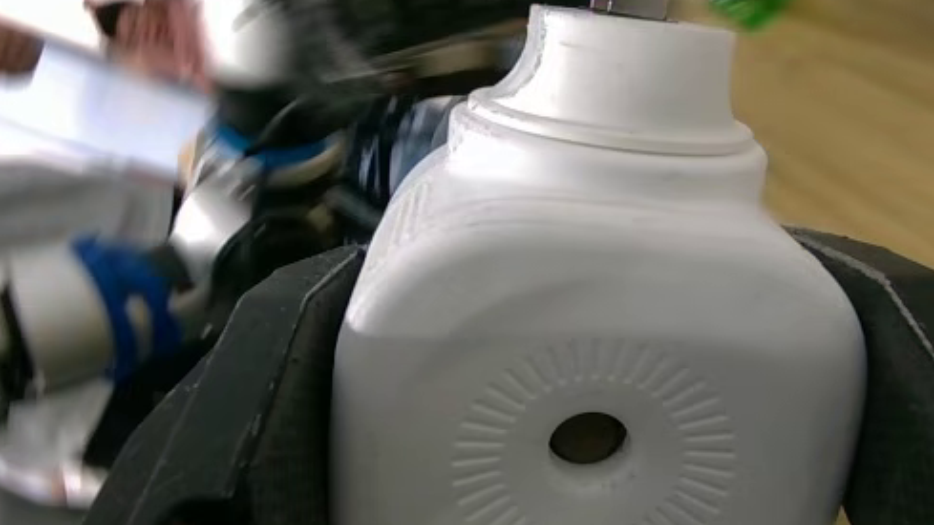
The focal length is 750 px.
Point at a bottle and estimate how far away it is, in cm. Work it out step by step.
Location: (600, 371)
Edges: (344, 324), (856, 324)
Size in pixels = 856 - 344 = 512 px
Real size: about 5.2 cm
Distance = focal length * real size / size in pixels = 750 * 5.2 / 512 = 7.6 cm
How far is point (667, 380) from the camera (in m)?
0.076
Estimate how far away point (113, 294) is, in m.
0.334
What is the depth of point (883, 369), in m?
0.076
